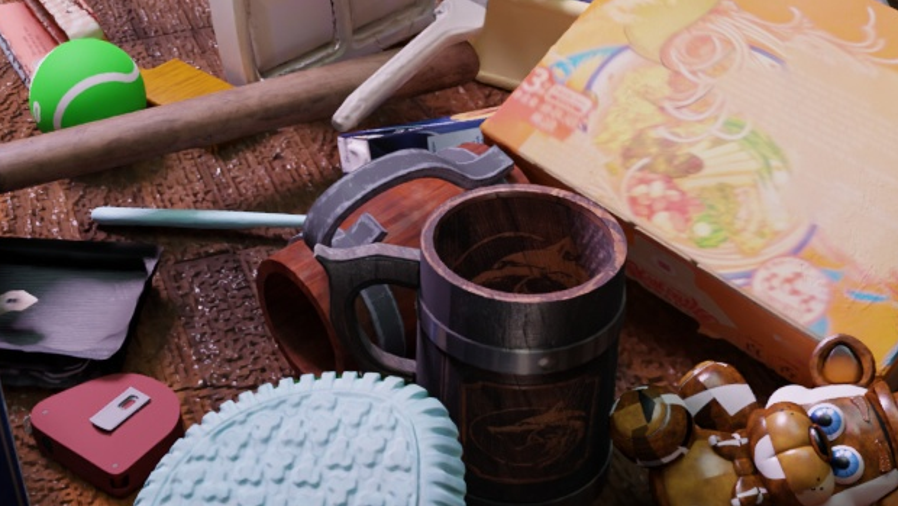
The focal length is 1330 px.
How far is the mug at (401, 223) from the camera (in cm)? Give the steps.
Edge pixels: (491, 145), (296, 370)
Actual size ≈ 12.8 cm
Size in the image = √((491 − 296)² + (370 − 145)²) = 298 px
Depth = focal length × actual size ÷ size in the image = 1330 × 12.8 ÷ 298 = 57.1 cm
